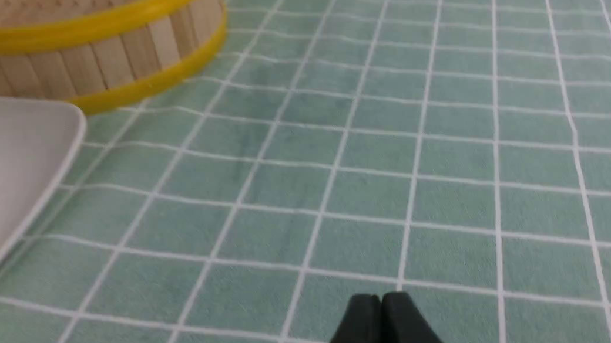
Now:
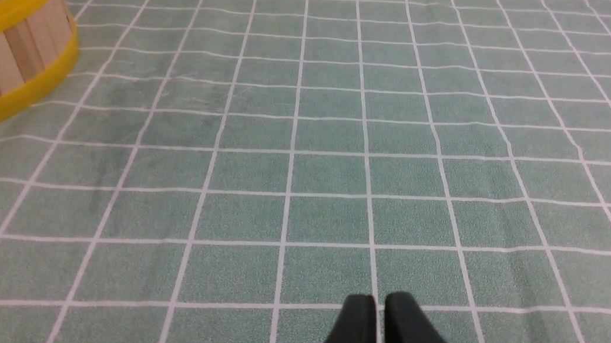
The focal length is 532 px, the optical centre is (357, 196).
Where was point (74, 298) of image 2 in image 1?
[217, 255]
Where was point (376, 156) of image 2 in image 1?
[507, 144]
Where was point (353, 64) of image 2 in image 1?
[487, 52]
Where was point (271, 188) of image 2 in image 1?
[398, 169]
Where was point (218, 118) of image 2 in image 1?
[350, 100]
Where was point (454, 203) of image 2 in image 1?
[590, 196]
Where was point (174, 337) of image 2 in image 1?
[304, 299]
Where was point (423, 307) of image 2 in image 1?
[552, 300]
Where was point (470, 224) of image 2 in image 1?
[607, 219]
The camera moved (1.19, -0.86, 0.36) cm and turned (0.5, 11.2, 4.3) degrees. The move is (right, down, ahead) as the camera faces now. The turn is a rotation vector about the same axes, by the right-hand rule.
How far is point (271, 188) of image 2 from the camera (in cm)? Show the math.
Same point in image 1: (398, 169)
Lens distortion: small
Corrected for the turn = (398, 169) rotated by (-0.5, -11.2, -4.3) degrees = (292, 174)
Parallax in x = 292 − 271 = 21 px
Pixels from centre = 292 − 357 = -65 px
Depth = (focal length × move right − pixels from centre × move ahead) / parallax = (532 × 1.19 − (-65) × 0.36) / 21 = (633.08 − (-23.4)) / 21 = 656.48 / 21 = 31.3 cm
